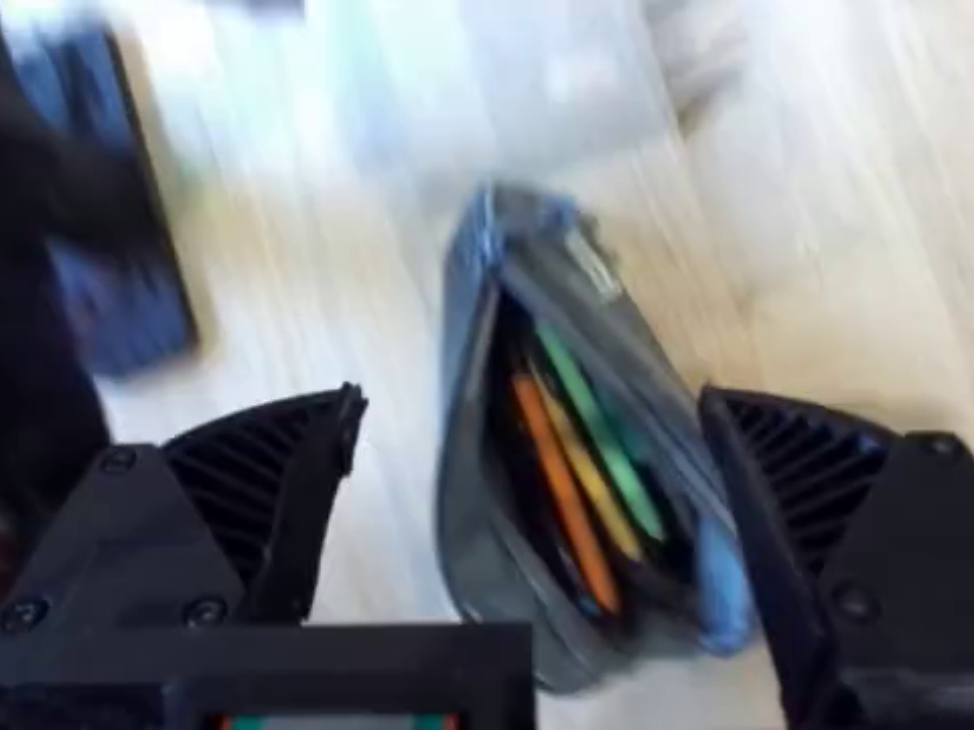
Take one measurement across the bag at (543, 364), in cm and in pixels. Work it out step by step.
True size ≈ 23.3 cm
Edges: (500, 186), (617, 670)
Size in the image = √((617 − 500)² + (670 − 186)²) = 498 px
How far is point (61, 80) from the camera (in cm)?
44.2
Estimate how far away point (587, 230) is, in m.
0.381
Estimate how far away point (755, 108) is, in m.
0.377
